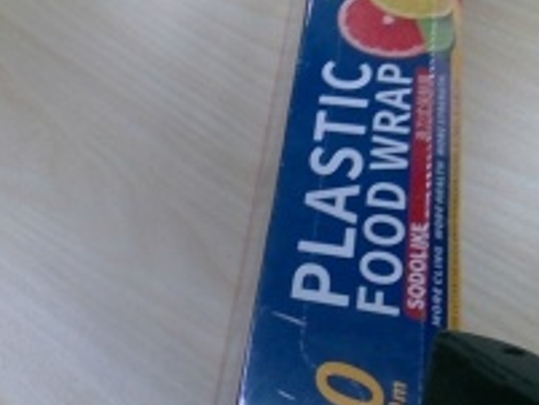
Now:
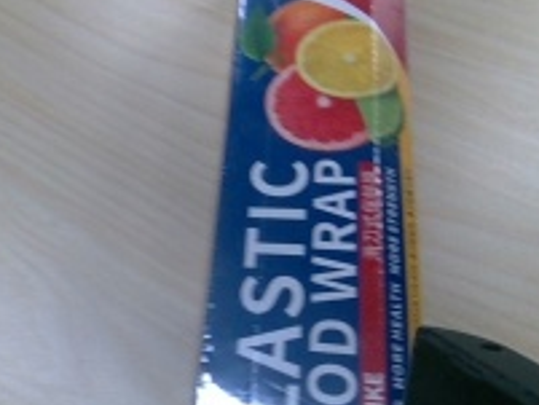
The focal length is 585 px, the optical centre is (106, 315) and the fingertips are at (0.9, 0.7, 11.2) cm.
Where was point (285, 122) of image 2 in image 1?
[354, 32]
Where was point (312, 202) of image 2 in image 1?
[374, 95]
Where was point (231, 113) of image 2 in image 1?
[309, 23]
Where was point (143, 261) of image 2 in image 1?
[205, 163]
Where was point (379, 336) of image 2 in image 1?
[425, 196]
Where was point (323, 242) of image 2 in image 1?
[381, 126]
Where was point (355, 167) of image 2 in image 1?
[412, 71]
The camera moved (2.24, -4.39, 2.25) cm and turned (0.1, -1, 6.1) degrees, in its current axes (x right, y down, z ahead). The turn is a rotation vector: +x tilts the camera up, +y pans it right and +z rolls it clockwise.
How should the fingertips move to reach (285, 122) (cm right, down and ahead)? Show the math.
Match in image 1: (354, 32)
Lens distortion: small
With the camera's turn undone = (354, 32) rotated by (-0.1, 1, -6.1) degrees = (334, 6)
Shift in y = 6 - 122 = -116 px
Pixels from centre = 6 - 315 = -309 px
Depth = (focal length * move down - pixels from centre * move ahead) / shift = (585 * (-4.39) - (-309) * 2.25) / (-116) = (-2568.15 - (-695.25)) / (-116) = -1872.9 / (-116) = 16.1 cm
Right of the camera = (x - centre x) * depth / focal length = (285 - 106) * 16.1 / 585 = 4.9 cm
Down from the camera = (y - centre y) * depth / focal length = (122 - 315) * 16.1 / 585 = -5.3 cm
Offset = (right, down, depth) - fingertips = (4.9, -5.3, 16.1) - (0.9, 0.7, 11.2) = (4.0, -6.0, 4.9) cm
Would the fingertips close on that exact spot? no
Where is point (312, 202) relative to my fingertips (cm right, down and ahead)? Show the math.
Match in image 1: (374, 95)
Lens distortion: small
With the camera's turn undone = (374, 95) rotated by (-0.1, 1, -6.1) degrees = (361, 66)
Shift in y = 66 - 202 = -136 px
Pixels from centre = 66 - 315 = -249 px
Depth = (focal length * move down - pixels from centre * move ahead) / shift = (585 * (-4.39) - (-249) * 2.25) / (-136) = (-2568.15 - (-560.25)) / (-136) = -2007.9 / (-136) = 14.8 cm
Right of the camera = (x - centre x) * depth / focal length = (312 - 106) * 14.8 / 585 = 5.2 cm
Down from the camera = (y - centre y) * depth / focal length = (202 - 315) * 14.8 / 585 = -2.9 cm
Offset = (right, down, depth) - fingertips = (5.2, -2.9, 14.8) - (0.9, 0.7, 11.2) = (4.3, -3.6, 3.6) cm
Would the fingertips close on that exact spot? no
